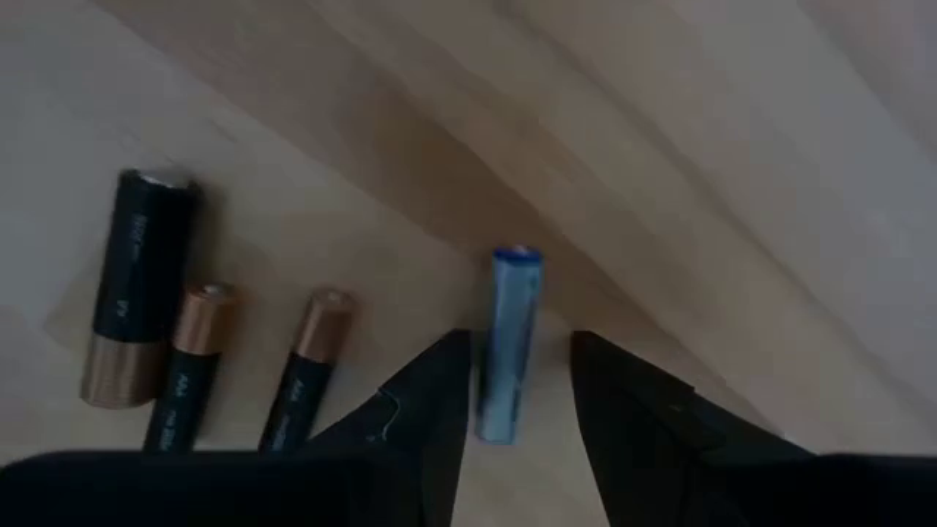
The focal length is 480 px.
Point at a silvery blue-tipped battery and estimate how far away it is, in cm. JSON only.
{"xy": [519, 261], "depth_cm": 9.8}
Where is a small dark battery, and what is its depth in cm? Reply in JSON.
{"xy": [157, 195], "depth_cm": 8.7}
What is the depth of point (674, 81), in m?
0.095
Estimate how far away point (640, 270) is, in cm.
10.5
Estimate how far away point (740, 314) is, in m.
0.108
